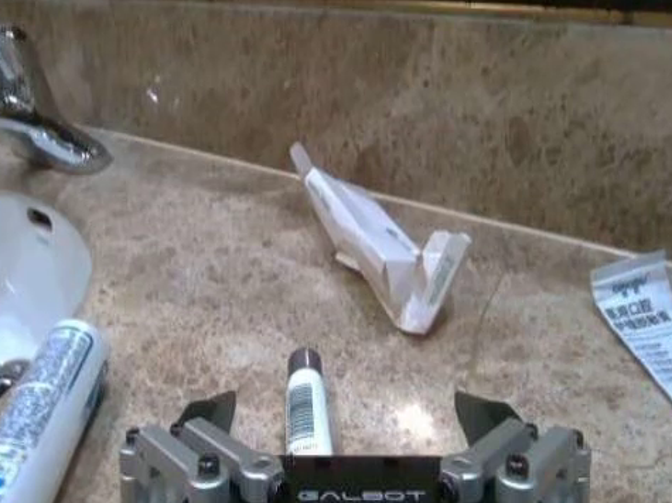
How far from the camera would you say the small tube seen at (306,404) is?

244 millimeters

From the camera's viewpoint, is the spot at pixel (385,358) closer in than the spot at pixel (164,60)? (Y/N)

Y

In this picture, how far from the camera is the spot at pixel (102,149)?

520 millimeters

Which is closest to the camera between the spot at pixel (348,4) and the spot at pixel (44,164)?

the spot at pixel (348,4)

Does the camera see the spot at pixel (87,236) at a greater distance than the spot at pixel (439,303)? (Y/N)

Y

Could you tell me how far apart the small tube seen at (306,404) and the spot at pixel (348,4) really are?

258 millimeters

